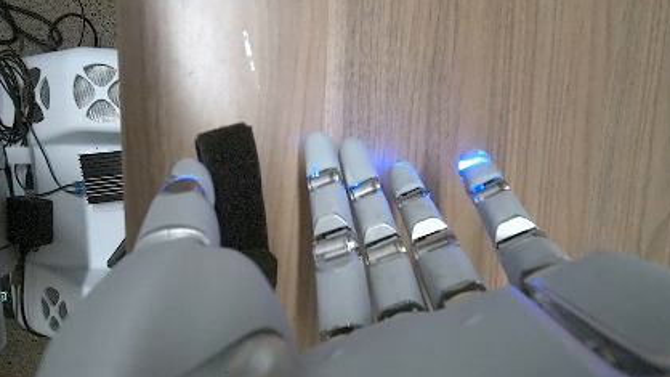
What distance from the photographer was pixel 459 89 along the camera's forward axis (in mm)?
232

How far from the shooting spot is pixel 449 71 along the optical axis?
23.0 cm

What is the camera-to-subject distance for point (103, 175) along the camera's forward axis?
2.177ft

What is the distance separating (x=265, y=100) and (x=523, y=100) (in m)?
0.167

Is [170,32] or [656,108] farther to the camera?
[656,108]

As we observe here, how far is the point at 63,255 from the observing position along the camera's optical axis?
2.239ft

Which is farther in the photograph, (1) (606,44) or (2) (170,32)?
(1) (606,44)

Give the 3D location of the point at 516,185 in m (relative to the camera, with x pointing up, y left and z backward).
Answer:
(0.001, -0.120, -0.250)

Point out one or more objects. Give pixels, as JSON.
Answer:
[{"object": "velcro strap", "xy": [234, 199]}]

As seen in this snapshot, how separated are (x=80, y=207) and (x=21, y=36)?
0.420 meters

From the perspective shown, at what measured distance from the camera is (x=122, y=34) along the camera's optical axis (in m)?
0.177

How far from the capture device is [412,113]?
0.224 meters

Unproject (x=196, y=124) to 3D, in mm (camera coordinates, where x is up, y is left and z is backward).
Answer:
(31, 75, -188)

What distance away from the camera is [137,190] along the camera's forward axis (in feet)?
0.596

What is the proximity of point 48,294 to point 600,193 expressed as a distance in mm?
912

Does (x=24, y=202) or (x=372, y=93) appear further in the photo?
(x=24, y=202)

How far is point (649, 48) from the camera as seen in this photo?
27.3cm

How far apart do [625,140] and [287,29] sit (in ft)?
0.813
